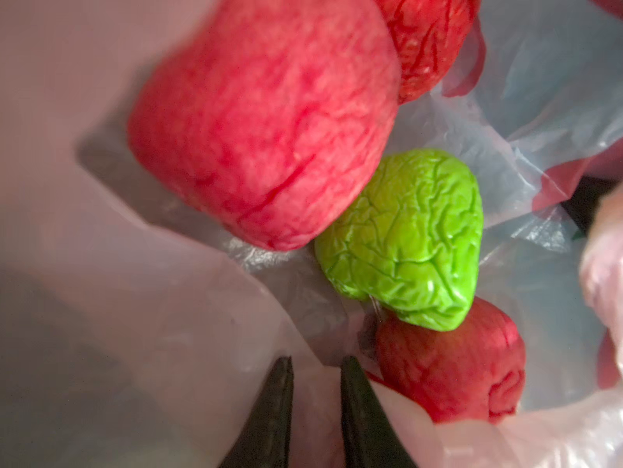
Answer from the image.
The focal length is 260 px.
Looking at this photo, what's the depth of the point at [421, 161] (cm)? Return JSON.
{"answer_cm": 9.5}
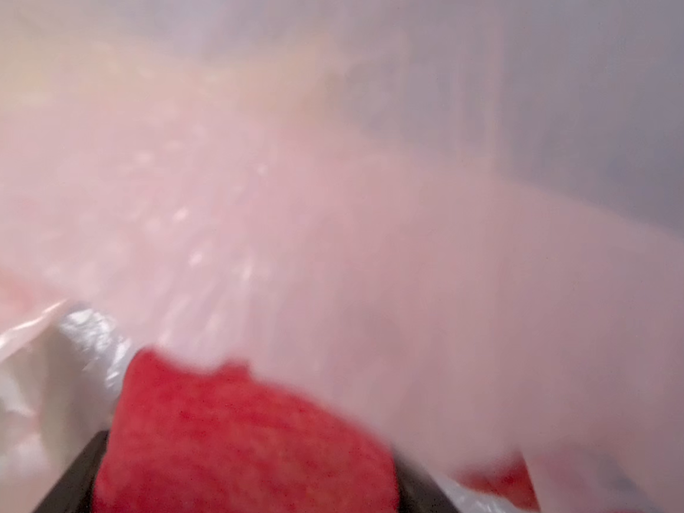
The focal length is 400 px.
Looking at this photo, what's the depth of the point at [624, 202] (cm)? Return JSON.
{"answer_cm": 20.0}
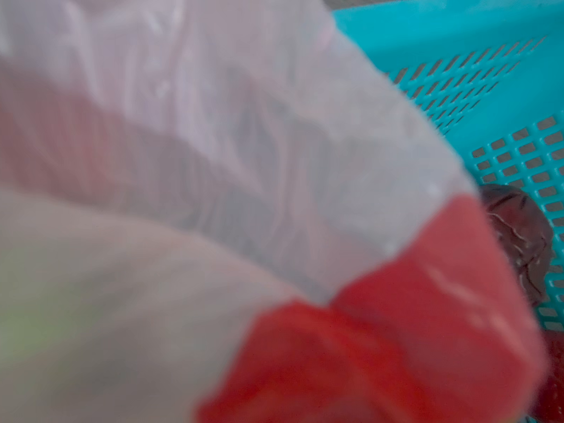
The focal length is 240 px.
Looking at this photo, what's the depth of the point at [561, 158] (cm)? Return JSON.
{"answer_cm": 19.0}
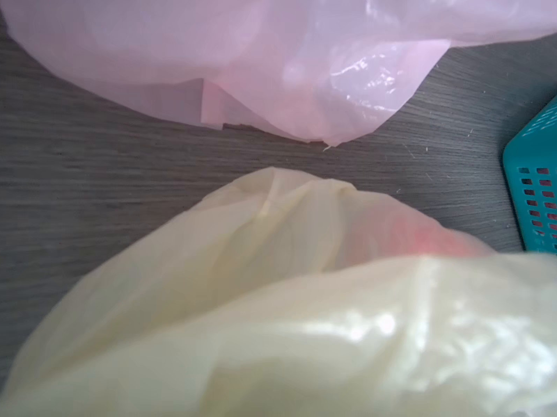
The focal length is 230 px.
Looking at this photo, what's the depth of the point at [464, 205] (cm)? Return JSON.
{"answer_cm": 18.4}
